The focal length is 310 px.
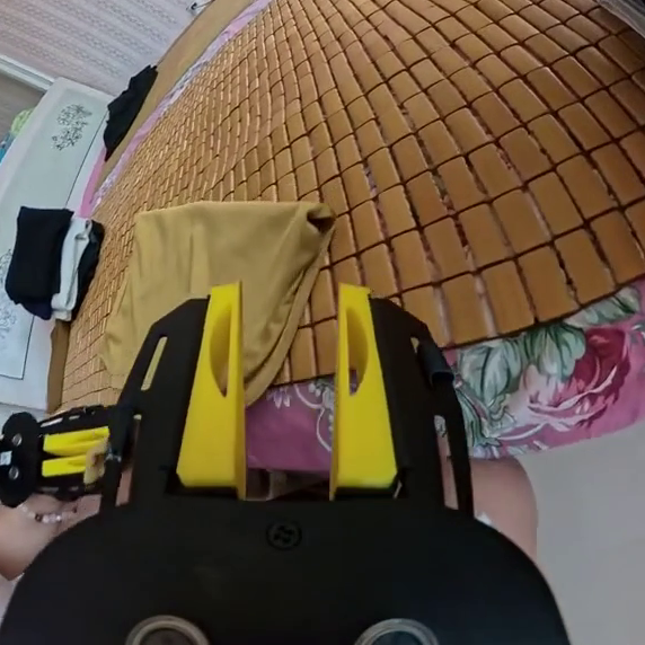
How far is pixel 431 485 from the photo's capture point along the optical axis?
62 mm

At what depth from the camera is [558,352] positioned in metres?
0.131

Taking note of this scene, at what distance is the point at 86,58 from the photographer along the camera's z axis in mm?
1040

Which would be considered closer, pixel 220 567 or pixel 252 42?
pixel 220 567

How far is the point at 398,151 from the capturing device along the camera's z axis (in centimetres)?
20.1

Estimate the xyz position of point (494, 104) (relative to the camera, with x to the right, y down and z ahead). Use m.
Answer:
(0.118, -0.137, 0.159)

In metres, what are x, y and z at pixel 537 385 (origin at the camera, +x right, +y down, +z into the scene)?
(0.107, 0.033, 0.137)

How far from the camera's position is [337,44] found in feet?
0.900

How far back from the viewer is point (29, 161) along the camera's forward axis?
0.954 meters

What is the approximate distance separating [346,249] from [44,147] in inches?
70.65

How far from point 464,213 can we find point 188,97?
0.739 meters

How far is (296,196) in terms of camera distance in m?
0.256

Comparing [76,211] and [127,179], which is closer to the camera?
[127,179]

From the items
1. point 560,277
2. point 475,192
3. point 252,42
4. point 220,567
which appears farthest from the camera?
point 252,42

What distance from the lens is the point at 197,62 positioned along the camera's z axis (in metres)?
0.645

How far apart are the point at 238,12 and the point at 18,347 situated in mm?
1409

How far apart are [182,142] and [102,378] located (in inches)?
18.44

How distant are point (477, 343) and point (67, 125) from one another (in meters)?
2.012

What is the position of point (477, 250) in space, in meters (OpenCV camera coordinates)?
(0.087, -0.037, 0.161)

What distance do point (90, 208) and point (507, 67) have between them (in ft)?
4.957

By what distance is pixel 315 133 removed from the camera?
0.258 meters

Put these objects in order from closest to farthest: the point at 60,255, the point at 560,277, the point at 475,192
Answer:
the point at 560,277 < the point at 475,192 < the point at 60,255
